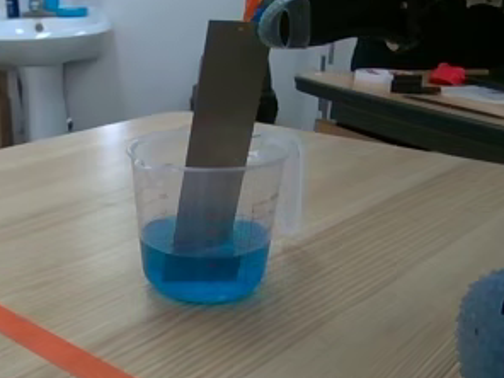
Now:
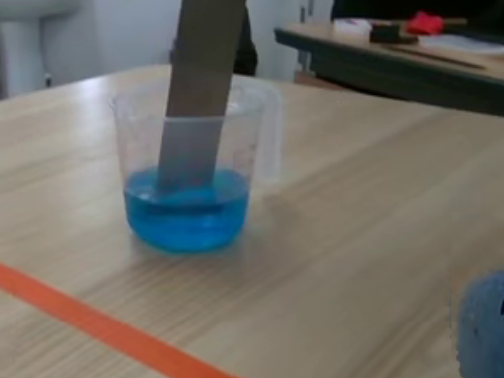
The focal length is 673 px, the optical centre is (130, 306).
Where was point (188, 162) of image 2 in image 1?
[207, 212]
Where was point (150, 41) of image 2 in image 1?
[172, 87]
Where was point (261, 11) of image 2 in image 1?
[281, 60]
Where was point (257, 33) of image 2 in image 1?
[278, 81]
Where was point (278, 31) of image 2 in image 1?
[298, 79]
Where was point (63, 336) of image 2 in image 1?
out of view
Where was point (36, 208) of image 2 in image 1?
[51, 254]
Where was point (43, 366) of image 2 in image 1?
out of view
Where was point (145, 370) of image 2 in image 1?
out of view
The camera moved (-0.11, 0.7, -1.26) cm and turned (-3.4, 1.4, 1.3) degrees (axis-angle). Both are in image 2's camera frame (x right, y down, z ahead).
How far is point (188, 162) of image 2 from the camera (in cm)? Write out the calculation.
In image 1: (207, 212)
Lens distortion: small
Without the rotation = (207, 212) rotated by (3.4, -1.4, -1.3) degrees = (188, 170)
Shift in y = 170 − 162 = 8 px, too small to triangulate
Depth by eye ≈ 37.5 cm
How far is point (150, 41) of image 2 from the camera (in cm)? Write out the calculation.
In image 1: (172, 87)
Lens distortion: small
Without the rotation = (172, 87) rotated by (3.4, -1.4, -1.3) degrees = (151, 41)
Shift in x = 151 − 150 = 1 px, too small to triangulate
Depth by eye ≈ 258.8 cm
